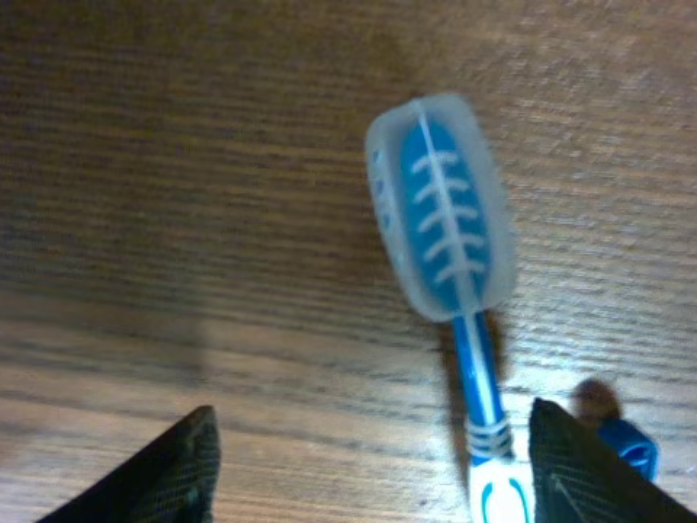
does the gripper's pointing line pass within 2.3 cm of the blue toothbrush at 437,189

No.

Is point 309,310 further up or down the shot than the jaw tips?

Up.

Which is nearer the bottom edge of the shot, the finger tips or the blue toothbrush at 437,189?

The finger tips.

